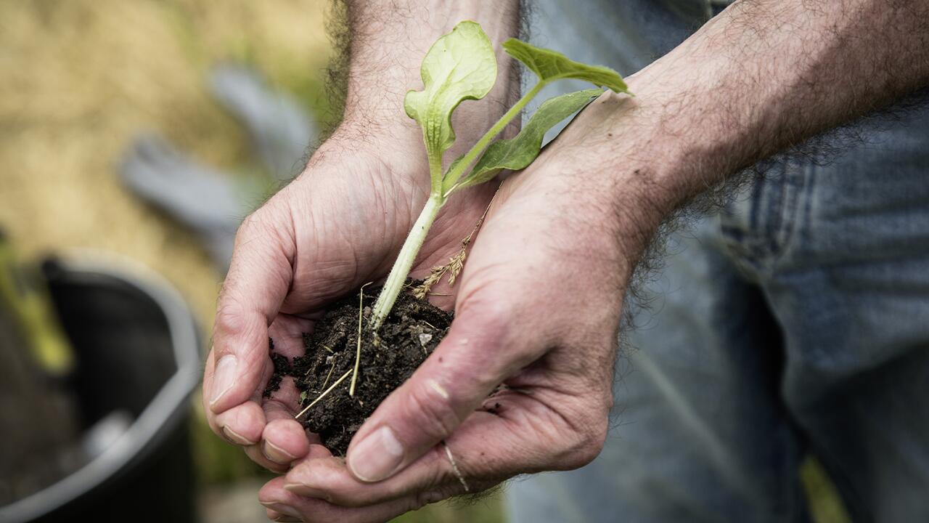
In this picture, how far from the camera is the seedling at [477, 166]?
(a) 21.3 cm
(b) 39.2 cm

b

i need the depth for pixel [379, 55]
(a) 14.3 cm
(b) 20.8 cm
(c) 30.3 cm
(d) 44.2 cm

d

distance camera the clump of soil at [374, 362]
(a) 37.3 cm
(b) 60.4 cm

a

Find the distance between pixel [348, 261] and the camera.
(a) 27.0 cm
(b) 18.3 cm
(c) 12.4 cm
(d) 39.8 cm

d

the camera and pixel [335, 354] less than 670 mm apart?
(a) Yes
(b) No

a

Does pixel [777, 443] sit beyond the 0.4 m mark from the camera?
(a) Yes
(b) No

a

